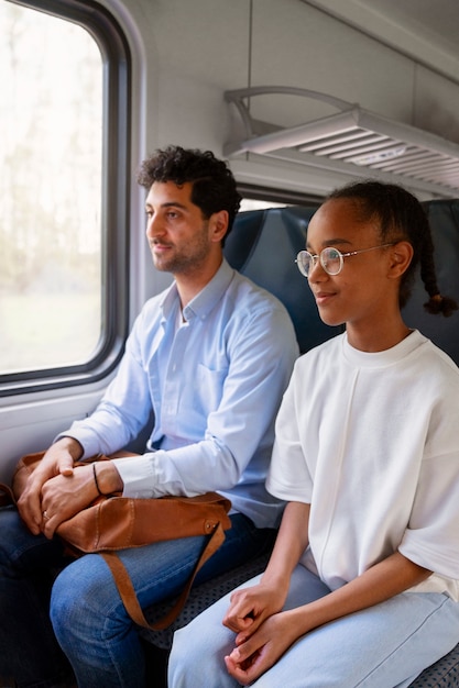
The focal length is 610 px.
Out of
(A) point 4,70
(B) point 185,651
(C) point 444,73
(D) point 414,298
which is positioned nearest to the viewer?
(B) point 185,651

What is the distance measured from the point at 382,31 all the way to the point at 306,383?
2721mm

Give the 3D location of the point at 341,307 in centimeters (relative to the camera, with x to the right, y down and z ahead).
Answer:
(24, -8, 128)

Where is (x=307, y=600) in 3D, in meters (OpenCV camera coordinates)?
(0.17, 0.55, 1.30)

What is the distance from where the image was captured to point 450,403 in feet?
3.83

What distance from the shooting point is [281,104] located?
113 inches

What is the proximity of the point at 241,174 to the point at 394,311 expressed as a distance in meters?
1.59

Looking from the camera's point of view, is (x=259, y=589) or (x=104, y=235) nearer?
(x=259, y=589)

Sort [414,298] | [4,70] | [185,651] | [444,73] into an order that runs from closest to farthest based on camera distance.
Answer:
1. [185,651]
2. [414,298]
3. [4,70]
4. [444,73]

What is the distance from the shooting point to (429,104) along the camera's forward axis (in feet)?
12.6

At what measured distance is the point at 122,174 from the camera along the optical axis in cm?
233

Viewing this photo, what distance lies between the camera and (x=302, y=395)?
4.69 feet

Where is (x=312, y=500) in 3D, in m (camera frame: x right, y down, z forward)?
(0.19, 0.36, 1.38)

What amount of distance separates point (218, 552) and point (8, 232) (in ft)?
4.28

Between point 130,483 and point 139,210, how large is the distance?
3.83 feet

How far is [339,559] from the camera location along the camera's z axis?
1289 mm

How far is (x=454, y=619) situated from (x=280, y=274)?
1197 mm

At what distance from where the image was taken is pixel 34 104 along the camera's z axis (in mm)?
2135

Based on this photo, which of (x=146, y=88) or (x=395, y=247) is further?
(x=146, y=88)

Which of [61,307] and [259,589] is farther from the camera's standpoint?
[61,307]

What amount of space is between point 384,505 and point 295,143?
1715mm

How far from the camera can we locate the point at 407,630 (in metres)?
1.13

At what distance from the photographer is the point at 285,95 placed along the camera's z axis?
289 cm
